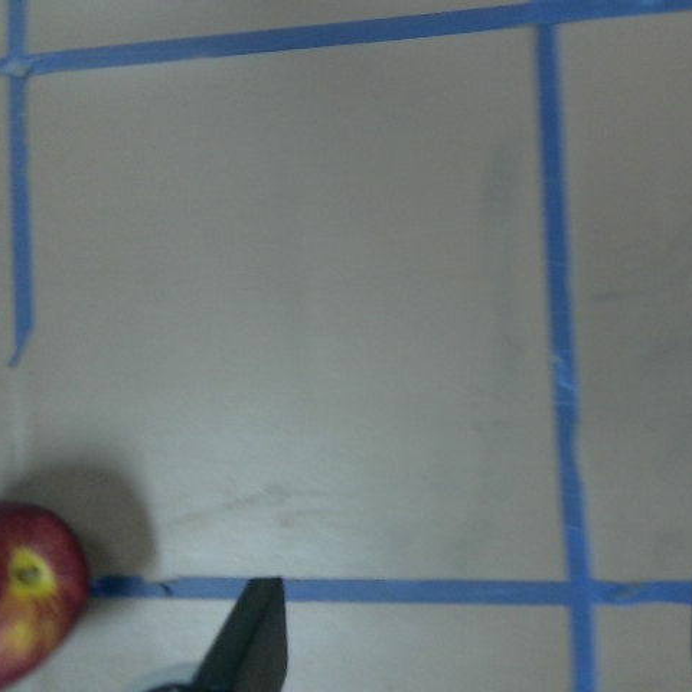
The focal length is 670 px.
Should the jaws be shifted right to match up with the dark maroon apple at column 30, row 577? nope
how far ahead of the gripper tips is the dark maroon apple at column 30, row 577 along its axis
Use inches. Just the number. 4.2
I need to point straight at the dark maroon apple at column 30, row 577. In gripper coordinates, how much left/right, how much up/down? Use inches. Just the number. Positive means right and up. (-7.0, -1.9)
